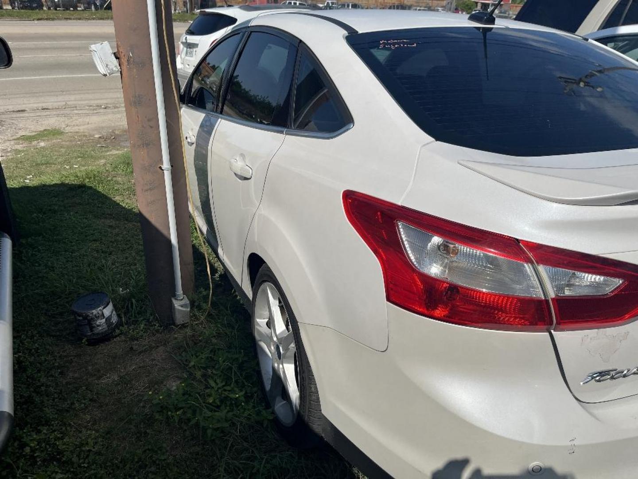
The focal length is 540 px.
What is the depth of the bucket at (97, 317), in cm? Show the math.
Opposite edges: (87, 293), (104, 340)
True size ~ 27.7 cm
Size in the image = sqrt((104 - 87)**2 + (340 - 293)**2) = 50 px
Depth = focal length * true size / size in the image = 540 * 27.7 / 50 = 299.2 cm
